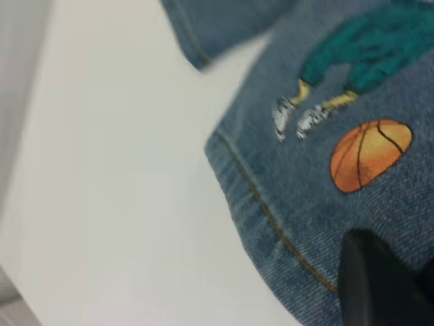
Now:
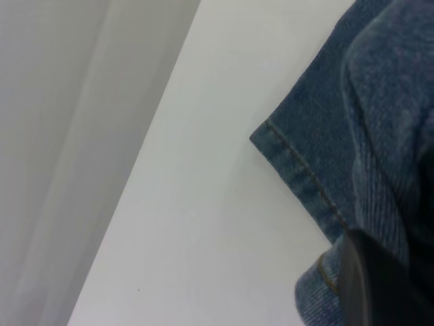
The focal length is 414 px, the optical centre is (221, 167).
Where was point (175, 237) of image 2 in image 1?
[91, 28]
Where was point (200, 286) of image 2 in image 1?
[106, 57]
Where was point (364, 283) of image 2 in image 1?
on the gripper
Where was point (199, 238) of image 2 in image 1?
[105, 24]
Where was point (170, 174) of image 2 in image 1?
out of view
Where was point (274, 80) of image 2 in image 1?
out of view
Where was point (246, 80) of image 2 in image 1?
out of view
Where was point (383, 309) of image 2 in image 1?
on the gripper
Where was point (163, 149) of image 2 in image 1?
out of view
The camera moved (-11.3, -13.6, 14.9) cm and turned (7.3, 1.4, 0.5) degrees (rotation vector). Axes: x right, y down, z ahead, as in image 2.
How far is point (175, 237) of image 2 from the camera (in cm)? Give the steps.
Same point in image 1: (91, 28)
Lens distortion: small
Corrected for the turn = (91, 28) rotated by (-7.3, -1.4, -0.5) degrees = (83, 85)
Disparity in y = 85 - 237 = -152 px
Pixels from centre = 85 - 167 = -82 px
Depth = (focal length × move down - pixels from centre × move ahead) / disparity = (414 × (-13.6) - (-82) × 14.9) / (-152) = (-5630.4 - (-1221.8)) / (-152) = -4408.6 / (-152) = 29.0 cm
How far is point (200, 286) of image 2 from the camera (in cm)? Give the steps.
Same point in image 1: (106, 57)
Lens distortion: small
Corrected for the turn = (106, 57) rotated by (-7.3, -1.4, -0.5) degrees = (97, 112)
Disparity in y = 112 - 286 = -174 px
Pixels from centre = 112 - 167 = -55 px
Depth = (focal length × move down - pixels from centre × move ahead) / disparity = (414 × (-13.6) - (-55) × 14.9) / (-174) = (-5630.4 - (-819.5)) / (-174) = -4810.9 / (-174) = 27.6 cm
